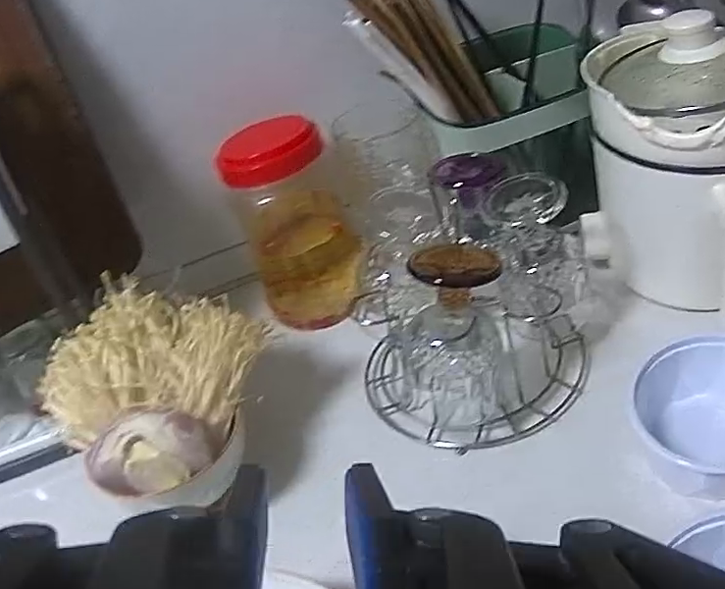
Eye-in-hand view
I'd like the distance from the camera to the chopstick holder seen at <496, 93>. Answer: 61.1 cm
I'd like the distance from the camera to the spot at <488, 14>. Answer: 64.4 cm
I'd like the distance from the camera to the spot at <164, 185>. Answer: 64.6 cm
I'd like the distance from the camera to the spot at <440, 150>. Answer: 59.8 cm
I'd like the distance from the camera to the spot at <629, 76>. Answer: 49.6 cm
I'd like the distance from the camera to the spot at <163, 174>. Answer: 64.1 cm
